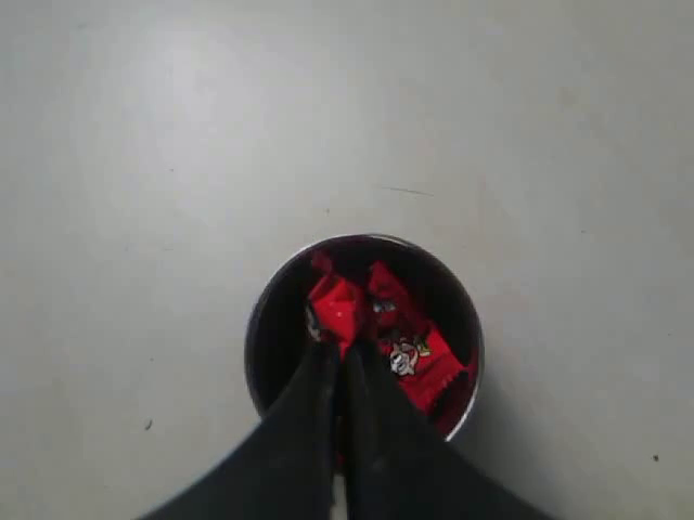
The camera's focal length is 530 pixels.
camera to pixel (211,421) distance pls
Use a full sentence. In this image, the depth of pixel (211,421) is roughly 9 inches.
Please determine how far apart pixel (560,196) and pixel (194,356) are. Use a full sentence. As the crow flies, pixel (560,196) to pixel (194,356) is 7 inches.
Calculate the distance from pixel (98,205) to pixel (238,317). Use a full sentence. distance from pixel (98,205) to pixel (238,317) is roughly 4 inches
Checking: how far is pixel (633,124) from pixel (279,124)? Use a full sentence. The real-world distance between pixel (633,124) and pixel (279,124) is approximately 6 inches.
